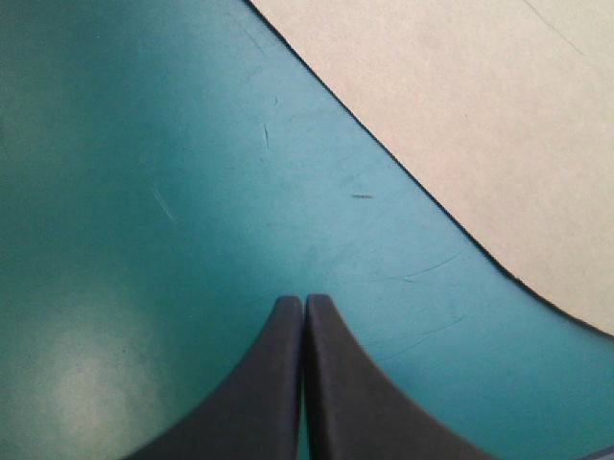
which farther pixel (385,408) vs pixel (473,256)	Pixel (473,256)
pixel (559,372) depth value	192 millimetres
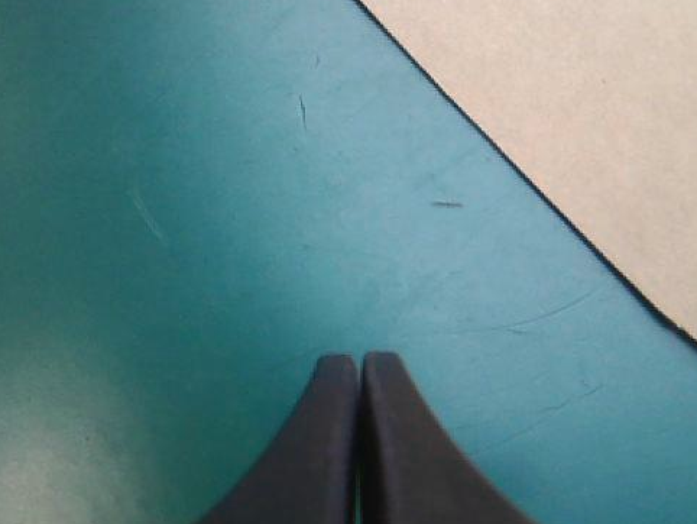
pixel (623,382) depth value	197 millimetres
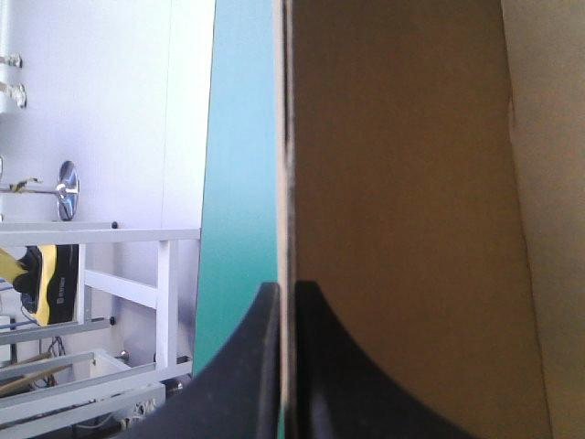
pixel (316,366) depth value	78 millimetres
